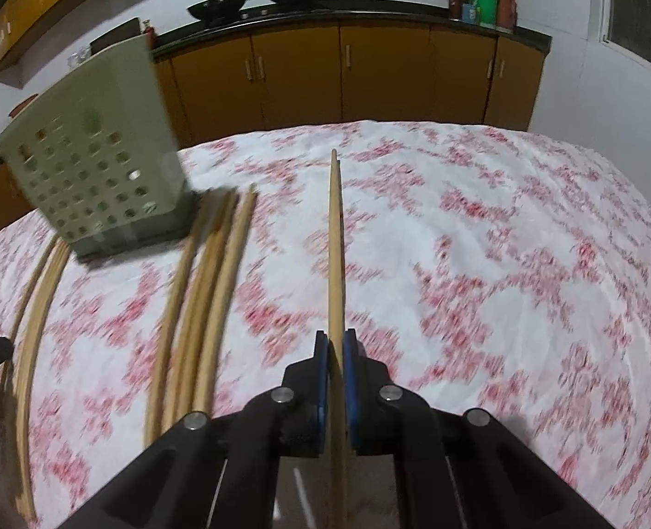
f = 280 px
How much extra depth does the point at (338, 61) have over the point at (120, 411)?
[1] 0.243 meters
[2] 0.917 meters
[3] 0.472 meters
2

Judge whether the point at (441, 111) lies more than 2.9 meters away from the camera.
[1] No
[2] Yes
1

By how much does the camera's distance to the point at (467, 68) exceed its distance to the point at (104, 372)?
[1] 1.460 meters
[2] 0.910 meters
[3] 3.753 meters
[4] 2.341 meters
2

